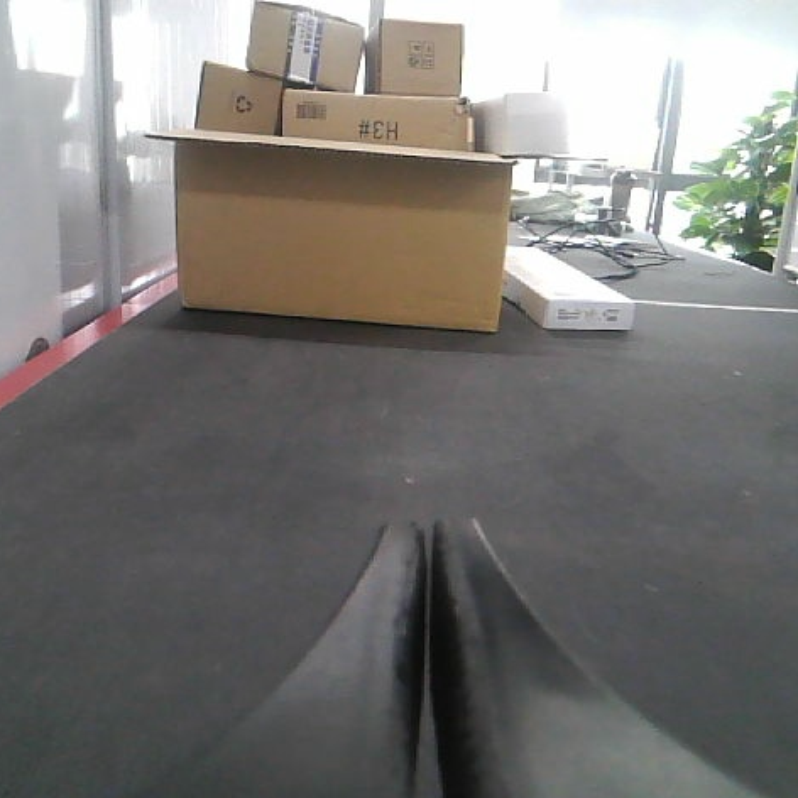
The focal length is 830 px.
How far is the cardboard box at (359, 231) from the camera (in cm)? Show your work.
Real size: about 43.4 cm
Edge pixels: (176, 217), (503, 243)
Size in pixels = sqrt((503 - 176)^2 + (243 - 217)^2) = 328 px
Depth = focal length * real size / size in pixels = 830 * 43.4 / 328 = 109.8 cm
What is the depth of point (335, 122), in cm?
111.0
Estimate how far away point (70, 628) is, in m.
0.435
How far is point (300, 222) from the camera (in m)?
1.108
